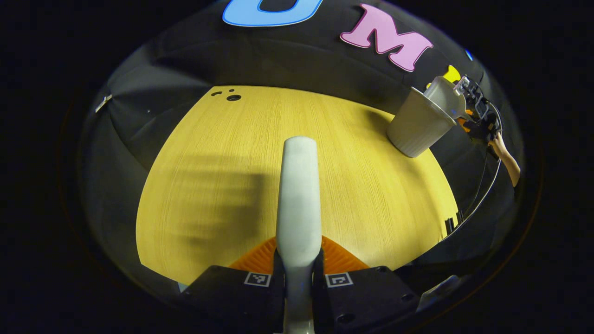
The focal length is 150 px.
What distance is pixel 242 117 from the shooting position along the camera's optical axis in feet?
1.308

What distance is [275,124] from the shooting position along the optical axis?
0.405 meters

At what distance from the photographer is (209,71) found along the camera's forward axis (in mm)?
397

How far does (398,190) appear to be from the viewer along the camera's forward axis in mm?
341

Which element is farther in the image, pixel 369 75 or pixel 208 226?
pixel 369 75

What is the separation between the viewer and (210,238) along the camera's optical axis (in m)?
0.202

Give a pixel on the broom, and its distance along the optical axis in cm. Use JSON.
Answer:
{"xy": [299, 195], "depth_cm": 12.2}

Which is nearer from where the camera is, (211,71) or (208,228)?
(208,228)

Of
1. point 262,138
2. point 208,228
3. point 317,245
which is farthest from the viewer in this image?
point 262,138

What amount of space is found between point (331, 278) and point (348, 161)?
1.112 feet

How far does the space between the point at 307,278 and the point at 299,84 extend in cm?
66.8

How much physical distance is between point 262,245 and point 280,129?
1.141 ft

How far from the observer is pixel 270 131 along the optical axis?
38.3 cm

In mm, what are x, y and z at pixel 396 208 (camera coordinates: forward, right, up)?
(303, 253, -114)

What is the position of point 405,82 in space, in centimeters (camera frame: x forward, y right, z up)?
(39.8, 47.1, 42.9)

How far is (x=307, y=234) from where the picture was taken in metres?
0.105

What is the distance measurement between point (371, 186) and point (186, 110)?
0.747 m

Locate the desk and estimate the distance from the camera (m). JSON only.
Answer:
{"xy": [222, 153], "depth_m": 0.312}

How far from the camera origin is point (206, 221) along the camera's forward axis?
0.219 metres
